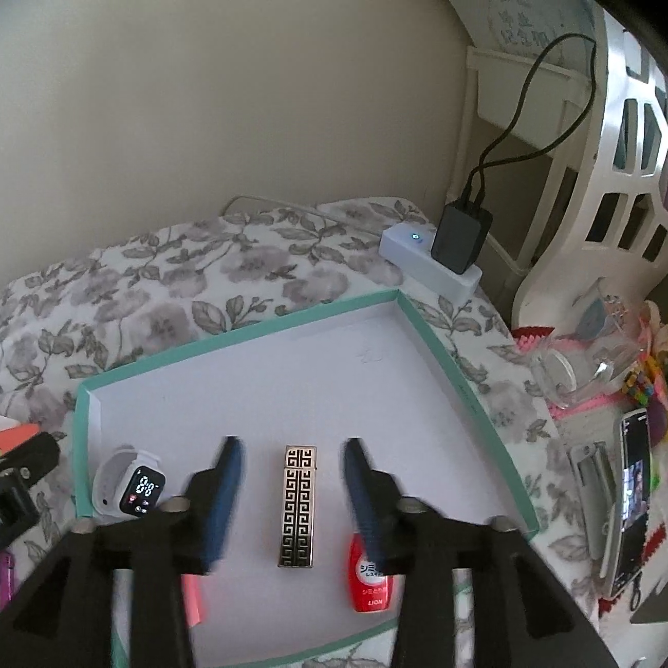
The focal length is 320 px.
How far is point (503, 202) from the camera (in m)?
0.353
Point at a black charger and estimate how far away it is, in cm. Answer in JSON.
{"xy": [459, 247], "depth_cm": 25.6}
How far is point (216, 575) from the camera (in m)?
0.168
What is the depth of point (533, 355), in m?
0.257
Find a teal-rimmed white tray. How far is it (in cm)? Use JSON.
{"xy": [464, 381], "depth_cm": 21.0}
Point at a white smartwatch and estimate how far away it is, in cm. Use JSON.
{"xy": [130, 488], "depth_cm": 17.2}
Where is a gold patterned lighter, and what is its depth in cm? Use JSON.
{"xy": [298, 506], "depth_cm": 17.9}
